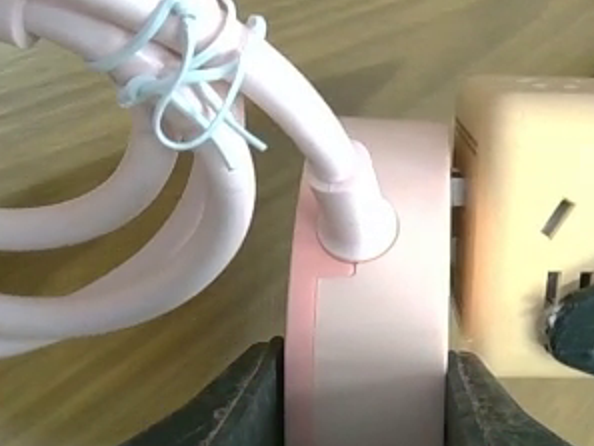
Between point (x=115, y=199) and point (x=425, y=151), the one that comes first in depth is point (x=115, y=199).
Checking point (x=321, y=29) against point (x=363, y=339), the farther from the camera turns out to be point (x=321, y=29).
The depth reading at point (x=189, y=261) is 12.4 cm.
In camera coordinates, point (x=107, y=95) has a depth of 20.6 cm.
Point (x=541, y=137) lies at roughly 13.7 cm from the camera.
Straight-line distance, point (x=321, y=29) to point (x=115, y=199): 14.8 cm.
